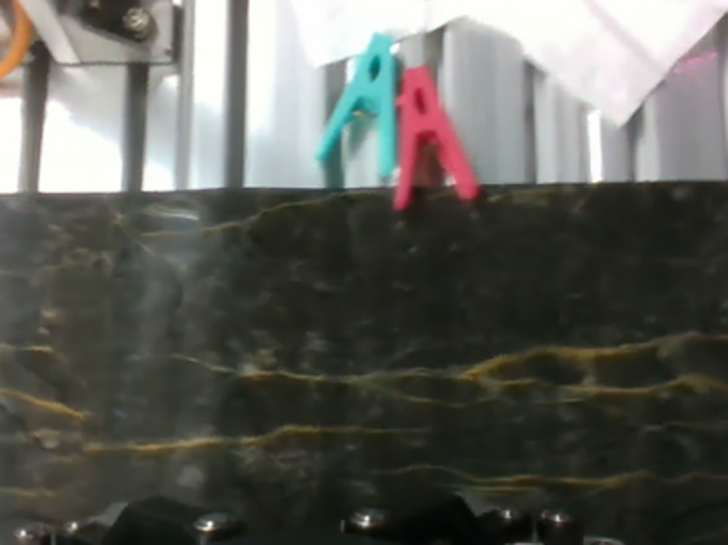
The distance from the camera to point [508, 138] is 13.0 inches.
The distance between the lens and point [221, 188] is 12.4 inches.
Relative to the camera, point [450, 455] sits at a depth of 11.9 inches.
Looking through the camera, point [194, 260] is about 12.1 inches away.
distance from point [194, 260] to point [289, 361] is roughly 2.1 inches
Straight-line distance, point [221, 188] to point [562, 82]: 5.6 inches.
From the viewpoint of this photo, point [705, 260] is 12.8 inches away.
